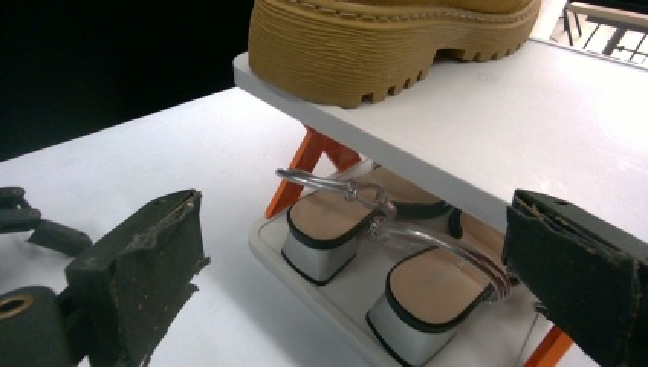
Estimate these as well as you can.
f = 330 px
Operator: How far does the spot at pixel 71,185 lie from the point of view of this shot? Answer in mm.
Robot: About 350 mm from the camera.
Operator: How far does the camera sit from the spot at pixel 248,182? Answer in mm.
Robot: Maybe 376 mm.
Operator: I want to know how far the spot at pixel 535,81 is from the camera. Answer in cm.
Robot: Roughly 21.8 cm from the viewpoint.
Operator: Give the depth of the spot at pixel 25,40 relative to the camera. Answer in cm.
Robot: It's roughly 70.5 cm from the lens.
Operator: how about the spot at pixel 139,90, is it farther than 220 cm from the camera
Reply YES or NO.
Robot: NO.
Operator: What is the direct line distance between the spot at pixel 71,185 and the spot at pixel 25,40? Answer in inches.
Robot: That's roughly 23.4 in.
